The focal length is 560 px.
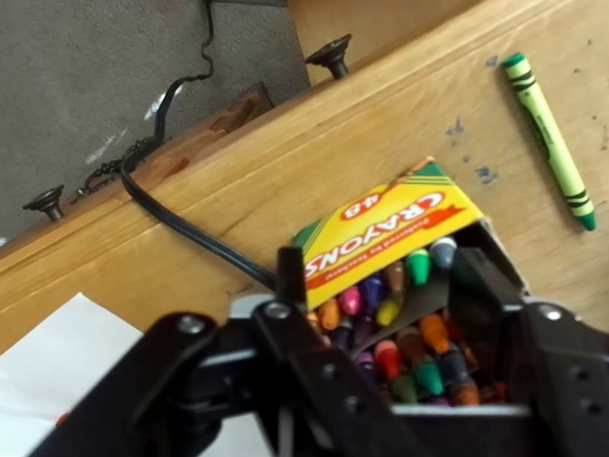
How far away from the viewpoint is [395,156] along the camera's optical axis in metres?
0.261

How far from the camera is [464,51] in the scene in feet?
0.815

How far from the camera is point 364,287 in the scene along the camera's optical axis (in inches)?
7.39

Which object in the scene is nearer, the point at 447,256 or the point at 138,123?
the point at 447,256

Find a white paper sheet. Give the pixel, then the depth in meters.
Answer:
[23,382], 0.292 meters

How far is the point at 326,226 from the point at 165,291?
0.093 metres

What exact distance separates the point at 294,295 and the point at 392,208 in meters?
0.103

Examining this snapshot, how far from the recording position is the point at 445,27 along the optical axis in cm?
25.0

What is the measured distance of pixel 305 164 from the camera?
26.2 centimetres

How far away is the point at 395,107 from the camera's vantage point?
253 millimetres

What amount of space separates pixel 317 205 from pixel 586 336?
0.159m

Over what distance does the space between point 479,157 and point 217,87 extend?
0.794m

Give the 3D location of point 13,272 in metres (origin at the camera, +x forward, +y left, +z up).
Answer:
(0.295, 0.156, -0.024)

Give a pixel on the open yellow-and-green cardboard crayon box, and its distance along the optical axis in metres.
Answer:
[381, 231], 0.212 metres

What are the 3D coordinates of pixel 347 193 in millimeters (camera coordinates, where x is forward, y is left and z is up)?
(267, -20, 17)

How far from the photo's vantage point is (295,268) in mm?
148

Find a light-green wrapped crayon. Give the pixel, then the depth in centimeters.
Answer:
(550, 143), 25.2 centimeters

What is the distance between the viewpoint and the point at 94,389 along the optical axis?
0.097 metres

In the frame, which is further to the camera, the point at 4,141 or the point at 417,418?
the point at 4,141

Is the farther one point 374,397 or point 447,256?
point 447,256
